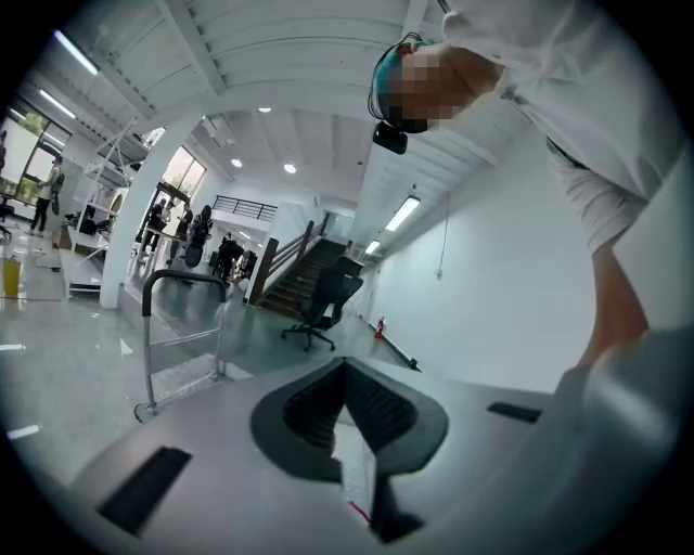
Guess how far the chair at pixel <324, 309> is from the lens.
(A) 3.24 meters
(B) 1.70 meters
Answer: B
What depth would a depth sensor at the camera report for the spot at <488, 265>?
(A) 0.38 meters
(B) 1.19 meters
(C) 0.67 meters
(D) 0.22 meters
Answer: B
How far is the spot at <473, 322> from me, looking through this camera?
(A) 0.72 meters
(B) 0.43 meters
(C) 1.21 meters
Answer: C
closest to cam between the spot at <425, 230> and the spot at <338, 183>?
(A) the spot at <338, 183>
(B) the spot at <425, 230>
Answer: B
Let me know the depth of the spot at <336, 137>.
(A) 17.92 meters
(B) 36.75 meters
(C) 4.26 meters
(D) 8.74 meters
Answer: C
